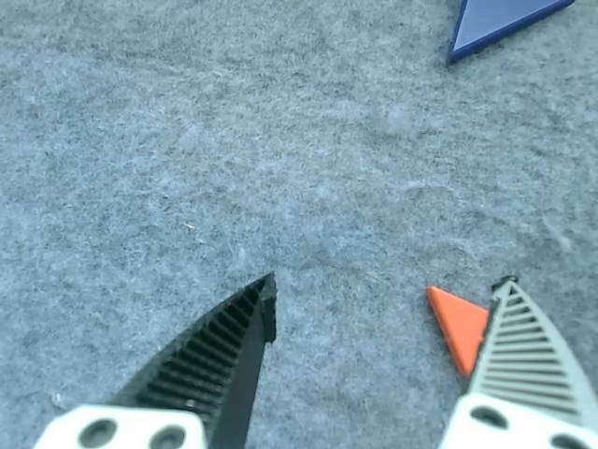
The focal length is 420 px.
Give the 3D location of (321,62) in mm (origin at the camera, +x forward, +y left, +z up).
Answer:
(195, -11, 75)

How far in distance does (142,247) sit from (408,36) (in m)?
0.15

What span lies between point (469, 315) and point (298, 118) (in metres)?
0.11

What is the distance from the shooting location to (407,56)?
0.634ft

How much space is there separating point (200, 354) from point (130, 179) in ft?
0.39

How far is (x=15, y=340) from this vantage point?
17.3 cm

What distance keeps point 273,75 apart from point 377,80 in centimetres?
4.8

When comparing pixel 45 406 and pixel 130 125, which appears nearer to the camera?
pixel 45 406

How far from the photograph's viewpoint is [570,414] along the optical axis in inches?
2.75

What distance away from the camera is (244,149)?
18.7cm

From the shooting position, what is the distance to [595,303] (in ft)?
0.53

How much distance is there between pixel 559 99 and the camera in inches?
7.23

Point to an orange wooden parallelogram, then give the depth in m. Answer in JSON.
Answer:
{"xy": [458, 323], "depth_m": 0.155}

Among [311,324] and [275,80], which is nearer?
[311,324]

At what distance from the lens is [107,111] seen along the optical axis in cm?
19.6

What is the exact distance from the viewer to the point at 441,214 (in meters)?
0.17

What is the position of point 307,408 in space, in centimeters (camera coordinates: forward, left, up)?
(16.0, -0.4, -6.9)

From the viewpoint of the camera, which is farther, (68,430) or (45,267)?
(45,267)
